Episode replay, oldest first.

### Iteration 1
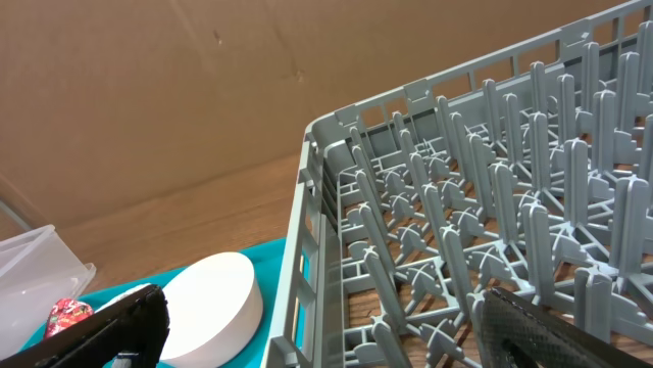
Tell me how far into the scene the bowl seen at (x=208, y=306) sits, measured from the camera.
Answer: Depth: 0.304 m.
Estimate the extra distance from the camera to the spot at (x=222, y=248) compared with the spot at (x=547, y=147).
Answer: By about 0.178 m.
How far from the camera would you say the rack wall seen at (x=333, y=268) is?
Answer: The depth is 0.302 m.
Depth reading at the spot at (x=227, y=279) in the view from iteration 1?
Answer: About 0.326 m from the camera.
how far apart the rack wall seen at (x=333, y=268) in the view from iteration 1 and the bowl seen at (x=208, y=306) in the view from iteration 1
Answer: Roughly 0.120 m.

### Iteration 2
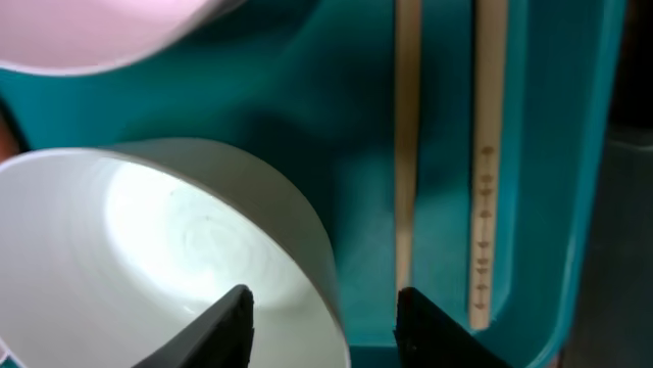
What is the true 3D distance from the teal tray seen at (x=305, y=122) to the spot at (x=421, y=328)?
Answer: ~0.072 m
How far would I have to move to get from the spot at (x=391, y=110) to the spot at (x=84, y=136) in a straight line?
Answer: Approximately 0.119 m.
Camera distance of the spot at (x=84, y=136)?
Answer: 0.130 m from the camera.
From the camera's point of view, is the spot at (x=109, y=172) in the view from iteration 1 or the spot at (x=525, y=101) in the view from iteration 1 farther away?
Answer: The spot at (x=109, y=172) in the view from iteration 1 lies farther out.
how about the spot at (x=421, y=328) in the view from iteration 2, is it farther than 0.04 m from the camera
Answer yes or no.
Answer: Yes
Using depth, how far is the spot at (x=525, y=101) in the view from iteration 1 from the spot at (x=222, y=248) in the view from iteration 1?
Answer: Roughly 0.448 m in a straight line.
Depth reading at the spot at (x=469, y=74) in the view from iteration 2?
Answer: The camera is 0.098 m from the spot at (x=469, y=74) in the view from iteration 2.
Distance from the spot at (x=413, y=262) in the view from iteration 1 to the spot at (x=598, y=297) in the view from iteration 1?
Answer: approx 0.152 m
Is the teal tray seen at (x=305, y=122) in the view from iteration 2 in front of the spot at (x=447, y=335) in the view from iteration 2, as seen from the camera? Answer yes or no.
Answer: No
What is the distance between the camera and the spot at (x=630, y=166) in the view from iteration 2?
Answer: Looks like 0.089 m.
